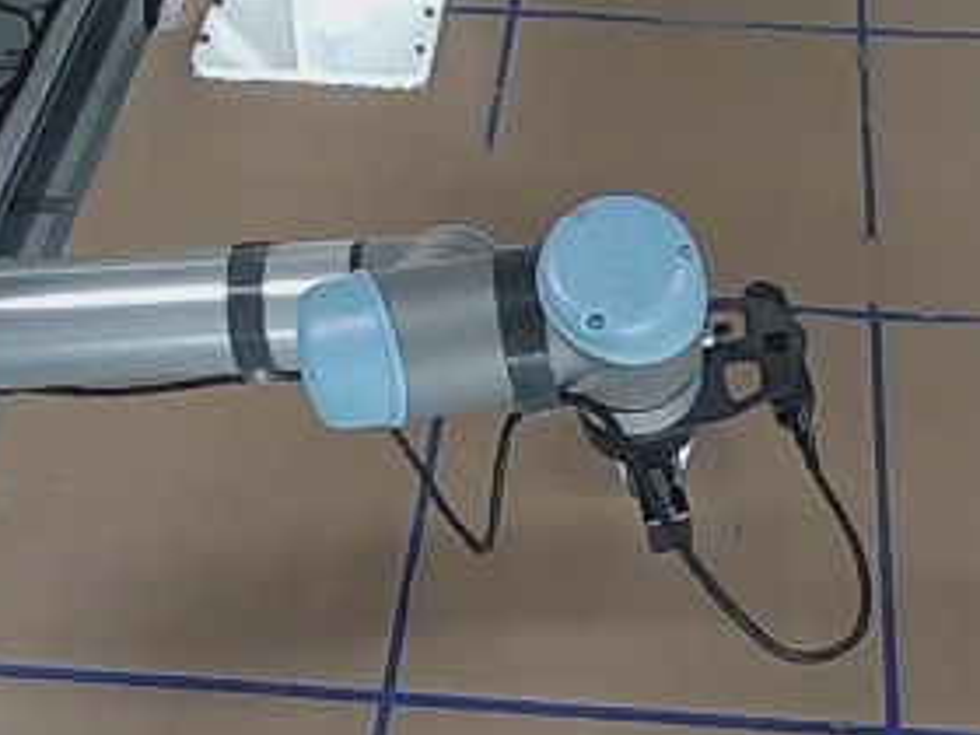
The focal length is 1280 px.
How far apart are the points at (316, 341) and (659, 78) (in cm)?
89.1
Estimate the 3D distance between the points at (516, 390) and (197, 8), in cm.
103.3
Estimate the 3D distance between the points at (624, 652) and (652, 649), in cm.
2.3
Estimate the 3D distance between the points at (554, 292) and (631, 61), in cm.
90.5
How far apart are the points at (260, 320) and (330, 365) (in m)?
0.141
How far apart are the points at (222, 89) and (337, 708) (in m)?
0.718
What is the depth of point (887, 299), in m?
1.251
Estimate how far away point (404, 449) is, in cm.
115.0
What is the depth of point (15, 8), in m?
2.539
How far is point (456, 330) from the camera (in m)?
0.600
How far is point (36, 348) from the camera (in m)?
0.718
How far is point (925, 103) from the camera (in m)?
1.402
